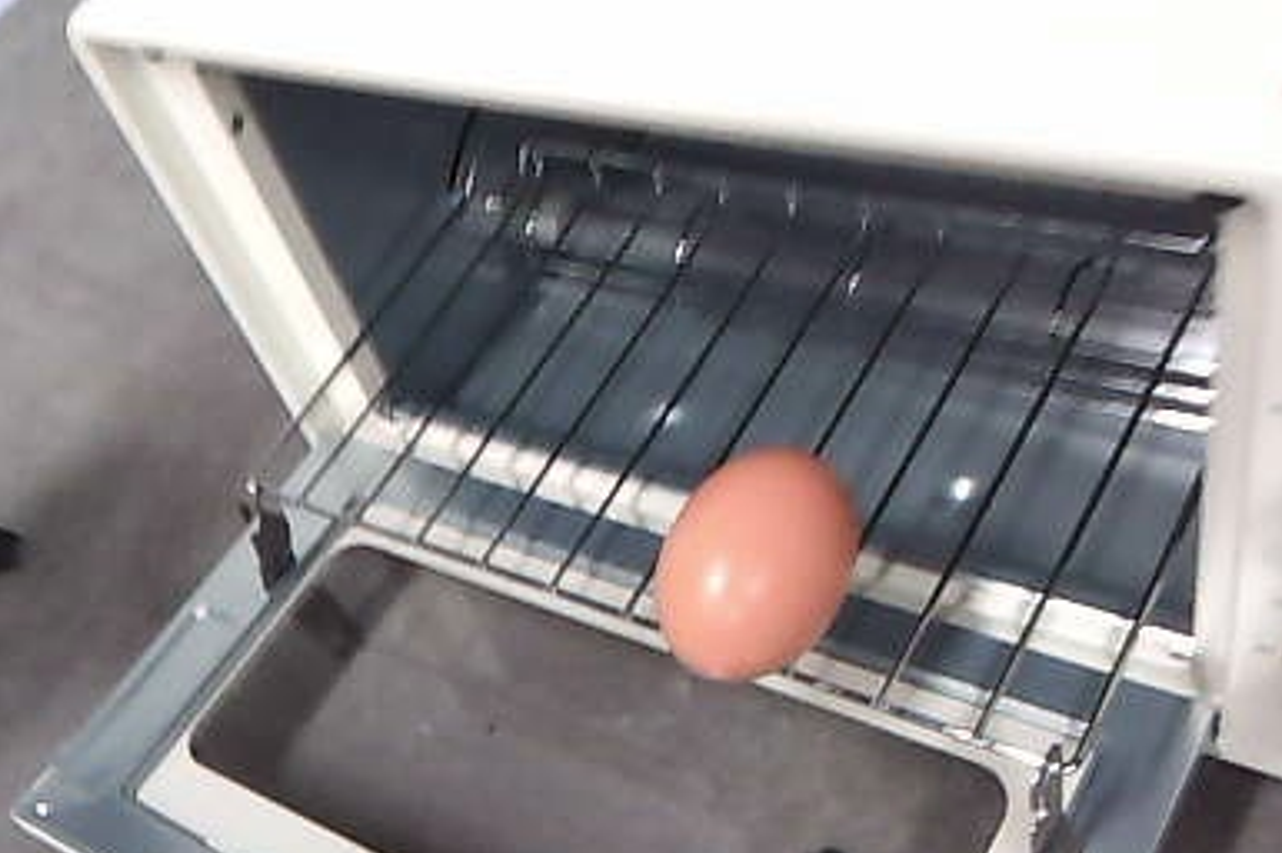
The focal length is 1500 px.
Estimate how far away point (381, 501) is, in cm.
51.7
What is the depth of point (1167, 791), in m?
0.37
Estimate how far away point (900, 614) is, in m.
0.40
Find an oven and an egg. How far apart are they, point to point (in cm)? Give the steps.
Oven: at (897, 101), depth ≈ 27.5 cm
Egg: at (754, 564), depth ≈ 35.4 cm
Offset in the image plane ≈ 8.7 cm
Depth offset = 35.4 − 27.5 = 7.9 cm
Total distance = √(offset in the image plane² + depth offset²) = √(8.7² + 7.9²) = 11.8 cm
